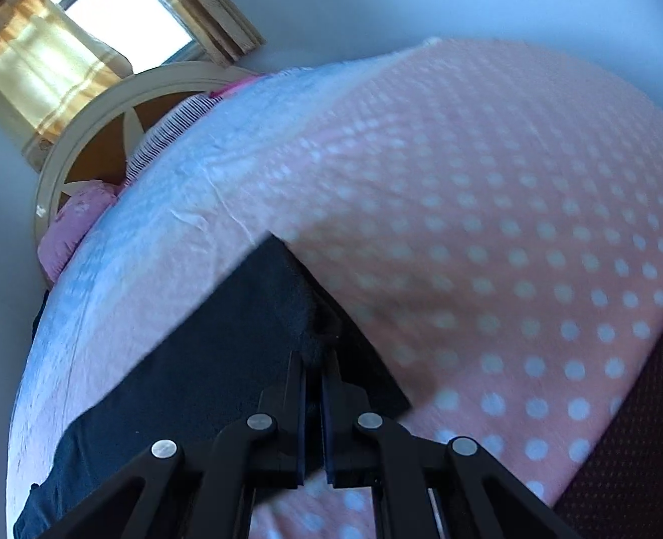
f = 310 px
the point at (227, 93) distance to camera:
49.2 inches
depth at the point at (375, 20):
47.3 inches
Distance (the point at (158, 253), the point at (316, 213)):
12.2 inches
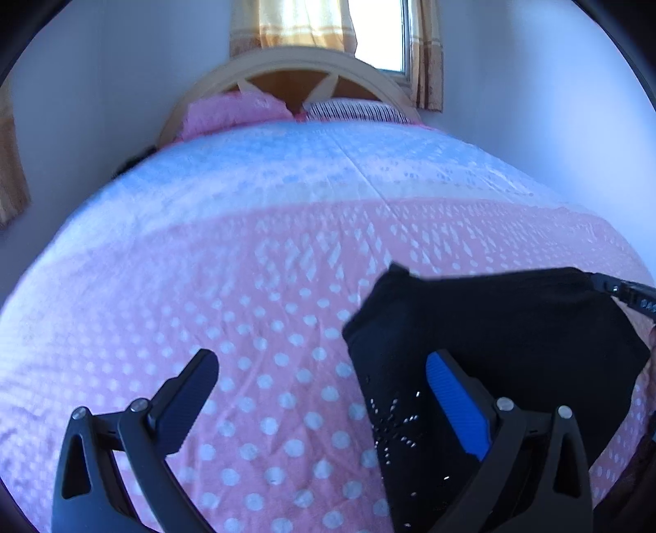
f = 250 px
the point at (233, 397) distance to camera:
5.3 inches
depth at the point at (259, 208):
12.5 inches
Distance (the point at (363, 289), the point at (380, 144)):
24.0 inches
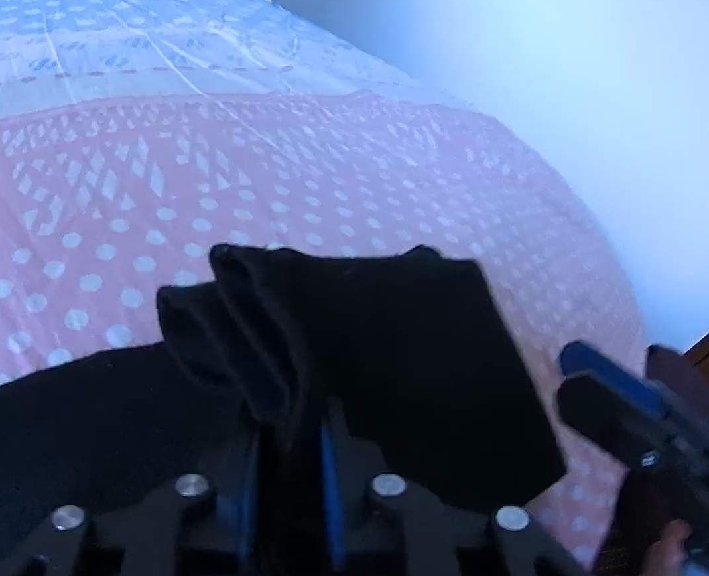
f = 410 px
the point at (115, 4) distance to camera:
17.2 inches
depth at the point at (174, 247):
6.9 inches
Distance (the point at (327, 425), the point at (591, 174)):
51.5 inches
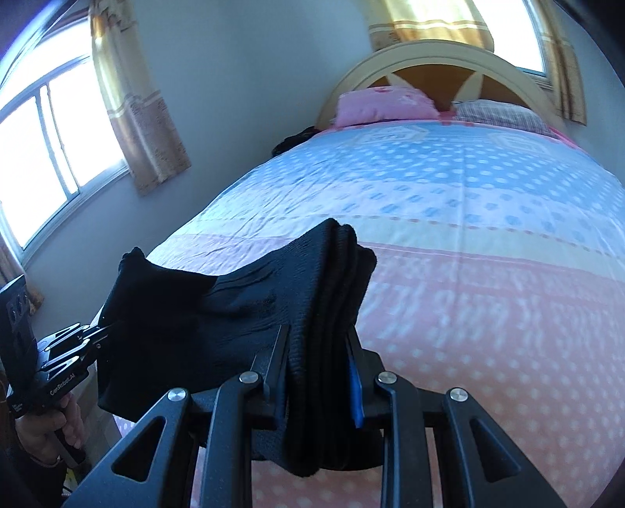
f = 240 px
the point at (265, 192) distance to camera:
25.7 inches
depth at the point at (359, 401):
2.7 inches
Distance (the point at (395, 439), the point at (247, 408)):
1.8 inches
